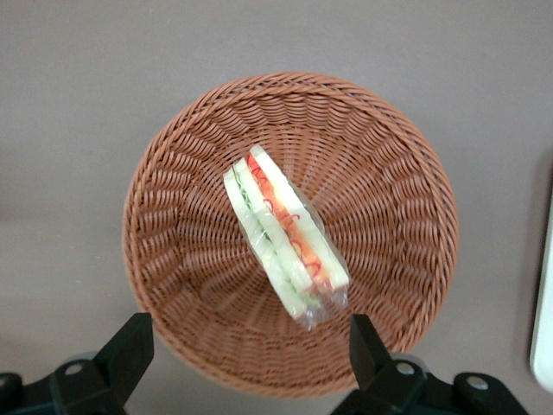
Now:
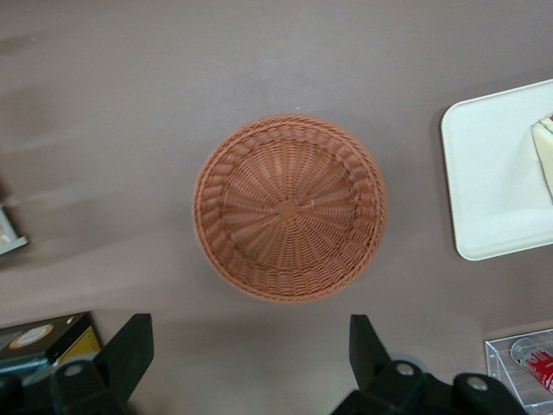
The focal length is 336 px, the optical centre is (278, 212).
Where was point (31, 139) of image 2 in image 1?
out of view
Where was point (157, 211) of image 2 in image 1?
[80, 190]
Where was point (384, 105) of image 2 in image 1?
[475, 113]
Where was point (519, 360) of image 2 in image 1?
out of view
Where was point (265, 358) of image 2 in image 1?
out of view
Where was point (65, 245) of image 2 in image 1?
out of view
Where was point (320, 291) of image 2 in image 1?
[307, 387]
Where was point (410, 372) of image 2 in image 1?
on the gripper
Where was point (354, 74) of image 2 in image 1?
[442, 54]
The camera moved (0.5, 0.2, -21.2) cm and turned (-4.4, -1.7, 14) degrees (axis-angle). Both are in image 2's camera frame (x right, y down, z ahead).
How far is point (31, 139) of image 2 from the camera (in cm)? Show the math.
In image 1: out of view, so can't triangulate
Depth by eye ≈ 53.9 cm
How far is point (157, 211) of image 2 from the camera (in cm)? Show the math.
In image 1: (80, 190)
Lens distortion: small
Corrected for the turn = (80, 190) rotated by (4.4, 1.7, -14) degrees = (90, 212)
Disparity in x = 90 − 157 = -67 px
Pixels from centre = 90 − 278 = -188 px
Depth = (focal length × move right − pixels from centre × move ahead) ÷ disparity = (336 × 0.5 − (-188) × (-21.2)) ÷ (-67) = (168 − 3985.6) ÷ (-67) = -3817.6 ÷ (-67) = 57.0 cm
